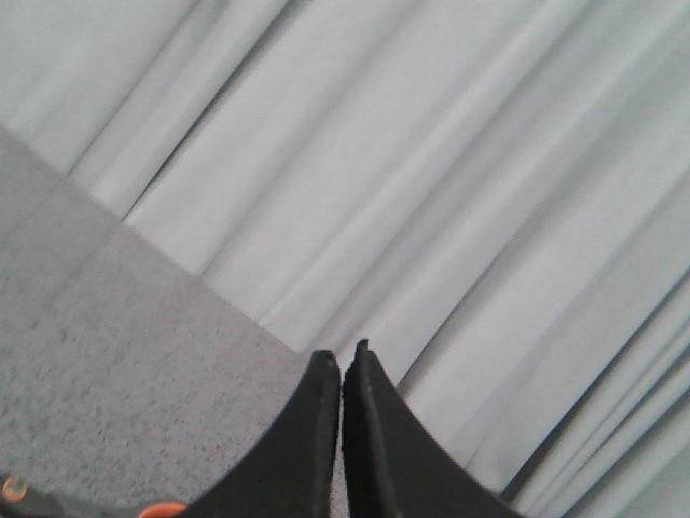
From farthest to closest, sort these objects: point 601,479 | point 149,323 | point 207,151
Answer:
1. point 601,479
2. point 207,151
3. point 149,323

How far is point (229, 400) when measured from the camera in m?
0.448

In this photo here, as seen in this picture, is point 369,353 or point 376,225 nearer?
point 369,353

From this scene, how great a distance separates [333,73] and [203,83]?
0.452 feet

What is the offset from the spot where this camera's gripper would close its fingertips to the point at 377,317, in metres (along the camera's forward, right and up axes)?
(0.545, 0.040, -0.067)

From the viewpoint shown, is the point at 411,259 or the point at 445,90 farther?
the point at 411,259

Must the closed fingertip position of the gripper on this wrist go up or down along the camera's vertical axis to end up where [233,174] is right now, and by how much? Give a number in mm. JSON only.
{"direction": "up", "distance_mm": 103}

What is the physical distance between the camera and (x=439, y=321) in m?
0.684

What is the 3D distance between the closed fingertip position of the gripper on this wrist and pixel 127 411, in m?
0.283

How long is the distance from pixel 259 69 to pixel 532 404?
1.894 feet

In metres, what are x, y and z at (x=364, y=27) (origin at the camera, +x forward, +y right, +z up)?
(0.570, 0.020, 0.224)

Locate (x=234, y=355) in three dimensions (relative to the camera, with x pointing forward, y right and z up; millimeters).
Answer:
(524, -110, -116)

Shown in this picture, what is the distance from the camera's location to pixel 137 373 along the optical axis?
38.9 cm

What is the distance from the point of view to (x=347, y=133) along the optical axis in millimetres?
627

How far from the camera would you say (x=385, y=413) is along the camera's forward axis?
8.6 centimetres

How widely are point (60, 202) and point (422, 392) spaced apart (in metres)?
0.484

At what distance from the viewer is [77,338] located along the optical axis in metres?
0.372

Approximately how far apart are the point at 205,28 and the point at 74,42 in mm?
126

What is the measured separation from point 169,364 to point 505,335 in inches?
17.08

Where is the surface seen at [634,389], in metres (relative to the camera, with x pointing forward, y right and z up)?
(0.749, 0.403, -0.211)

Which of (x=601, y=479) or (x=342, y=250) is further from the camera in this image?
(x=601, y=479)

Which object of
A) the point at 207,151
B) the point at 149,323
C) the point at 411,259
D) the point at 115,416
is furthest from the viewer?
the point at 411,259

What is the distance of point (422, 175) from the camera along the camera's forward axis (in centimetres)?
60.5

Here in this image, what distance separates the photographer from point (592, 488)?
0.829 m

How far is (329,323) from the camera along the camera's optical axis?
0.676 m

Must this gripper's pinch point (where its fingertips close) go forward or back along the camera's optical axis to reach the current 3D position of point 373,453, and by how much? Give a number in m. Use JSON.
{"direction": "back", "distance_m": 0.041}
